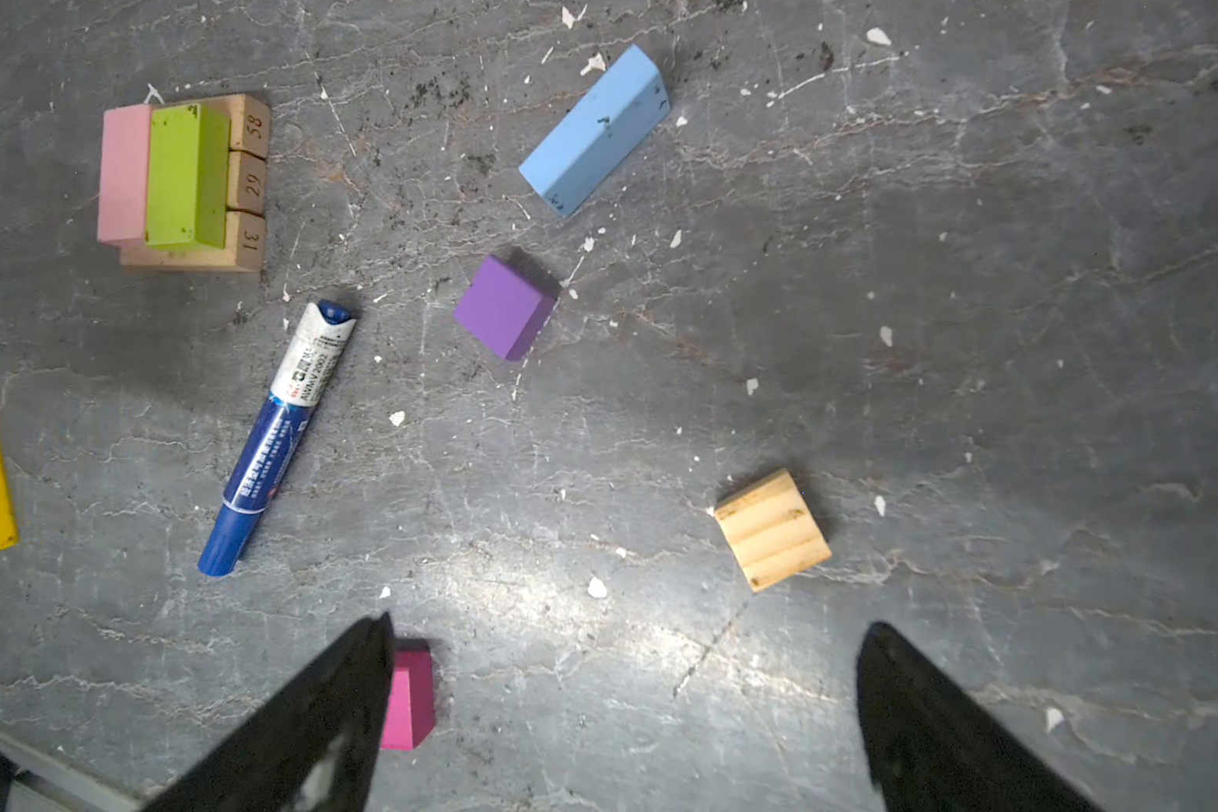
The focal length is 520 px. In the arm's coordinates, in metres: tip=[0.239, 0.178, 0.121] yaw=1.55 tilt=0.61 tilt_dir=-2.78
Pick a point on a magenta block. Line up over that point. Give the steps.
Magenta block: at (503, 311)
Going straight down, the gripper lands at: (693, 513)
Offset right in the picture ≈ -0.073 m
Offset up in the picture ≈ 0.075 m
Picture right, in the arm's axes = (cos(yaw), sin(yaw)) = (cos(1.55), sin(1.55)) = (0.021, 1.000)
Picture up, in the arm's axes = (-sin(yaw), cos(yaw)) = (-1.000, 0.021)
Move = offset right * picture right + offset up * picture up = -0.073 * (0.021, 1.000) + 0.075 * (-1.000, 0.021) = (-0.077, -0.071) m
Goal = tip + move = (0.239, 0.178) + (-0.077, -0.071) = (0.162, 0.107) m
Length of the move = sqrt((-0.077)^2 + (-0.071)^2) = 0.105 m
Already lined up (within 0.02 m)? 0.105 >= 0.02, so no
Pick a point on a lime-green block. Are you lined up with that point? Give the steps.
Lime-green block: at (187, 133)
Going straight down, the gripper lands at: (693, 513)
Offset right in the picture ≈ -0.224 m
Offset up in the picture ≈ 0.155 m
Picture right, in the arm's axes = (cos(yaw), sin(yaw)) = (cos(1.55), sin(1.55)) = (0.021, 1.000)
Picture up, in the arm's axes = (-sin(yaw), cos(yaw)) = (-1.000, 0.021)
Move = offset right * picture right + offset up * picture up = -0.224 * (0.021, 1.000) + 0.155 * (-1.000, 0.021) = (-0.160, -0.221) m
Goal = tip + move = (0.239, 0.178) + (-0.160, -0.221) = (0.079, -0.043) m
Length of the move = sqrt((-0.160)^2 + (-0.221)^2) = 0.273 m
Lined up (within 0.02 m)? 0.273 >= 0.02, so no
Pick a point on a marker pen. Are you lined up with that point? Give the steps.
Marker pen: at (327, 323)
Going straight down, the gripper lands at: (693, 513)
Offset right in the picture ≈ -0.155 m
Offset up in the picture ≈ 0.073 m
Picture right, in the arm's axes = (cos(yaw), sin(yaw)) = (cos(1.55), sin(1.55)) = (0.021, 1.000)
Picture up, in the arm's axes = (-sin(yaw), cos(yaw)) = (-1.000, 0.021)
Move = offset right * picture right + offset up * picture up = -0.155 * (0.021, 1.000) + 0.073 * (-1.000, 0.021) = (-0.076, -0.153) m
Goal = tip + move = (0.239, 0.178) + (-0.076, -0.153) = (0.163, 0.025) m
Length of the move = sqrt((-0.076)^2 + (-0.153)^2) = 0.171 m
Lined up (within 0.02 m)? 0.171 >= 0.02, so no
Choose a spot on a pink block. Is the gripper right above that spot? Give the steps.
Pink block: at (124, 123)
Going straight down, the gripper lands at: (693, 513)
Offset right in the picture ≈ -0.263 m
Offset up in the picture ≈ 0.166 m
Picture right, in the arm's axes = (cos(yaw), sin(yaw)) = (cos(1.55), sin(1.55)) = (0.021, 1.000)
Picture up, in the arm's axes = (-sin(yaw), cos(yaw)) = (-1.000, 0.021)
Move = offset right * picture right + offset up * picture up = -0.263 * (0.021, 1.000) + 0.166 * (-1.000, 0.021) = (-0.172, -0.260) m
Goal = tip + move = (0.239, 0.178) + (-0.172, -0.260) = (0.067, -0.082) m
Length of the move = sqrt((-0.172)^2 + (-0.260)^2) = 0.312 m
Lined up (within 0.02 m)? 0.312 >= 0.02, so no
